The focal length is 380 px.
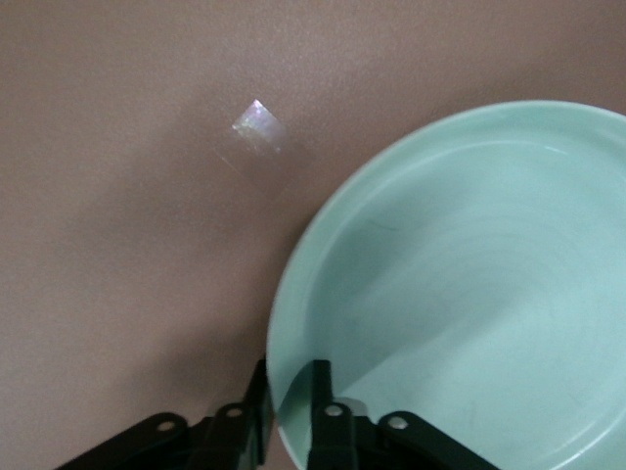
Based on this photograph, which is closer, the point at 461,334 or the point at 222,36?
the point at 222,36

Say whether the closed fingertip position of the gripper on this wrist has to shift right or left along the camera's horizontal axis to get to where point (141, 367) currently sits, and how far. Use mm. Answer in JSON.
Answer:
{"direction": "left", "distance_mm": 59}

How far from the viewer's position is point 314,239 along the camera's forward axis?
0.135 meters

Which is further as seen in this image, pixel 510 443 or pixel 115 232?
pixel 510 443

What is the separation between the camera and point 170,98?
12.8 centimetres

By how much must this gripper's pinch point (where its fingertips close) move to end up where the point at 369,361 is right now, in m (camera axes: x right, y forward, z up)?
(0.031, -0.017, 0.015)

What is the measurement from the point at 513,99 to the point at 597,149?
34 millimetres

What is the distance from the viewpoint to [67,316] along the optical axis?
14.2 cm

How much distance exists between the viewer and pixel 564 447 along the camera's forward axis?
16.1 cm

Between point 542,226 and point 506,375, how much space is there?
0.062 m

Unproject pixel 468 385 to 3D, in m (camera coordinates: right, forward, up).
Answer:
(0.062, 0.153, -0.059)

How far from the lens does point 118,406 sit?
0.152 m

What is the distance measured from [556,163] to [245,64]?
4.51 inches

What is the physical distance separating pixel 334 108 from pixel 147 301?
0.099m

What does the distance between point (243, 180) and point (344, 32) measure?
0.061 m

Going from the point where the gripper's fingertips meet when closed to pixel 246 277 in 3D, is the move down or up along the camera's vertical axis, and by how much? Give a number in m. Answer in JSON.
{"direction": "up", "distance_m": 0.048}

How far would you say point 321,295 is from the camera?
140 millimetres

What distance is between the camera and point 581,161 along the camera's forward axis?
5.30 inches

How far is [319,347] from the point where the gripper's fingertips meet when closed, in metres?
0.032

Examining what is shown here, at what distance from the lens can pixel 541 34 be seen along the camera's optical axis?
0.433 feet

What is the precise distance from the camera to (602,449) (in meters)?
0.161

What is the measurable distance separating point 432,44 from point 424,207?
0.184 feet

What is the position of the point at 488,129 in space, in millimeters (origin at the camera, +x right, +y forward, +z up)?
(58, 127, 37)

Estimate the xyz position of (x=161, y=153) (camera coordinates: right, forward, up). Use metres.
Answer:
(-0.054, 0.132, 0.030)
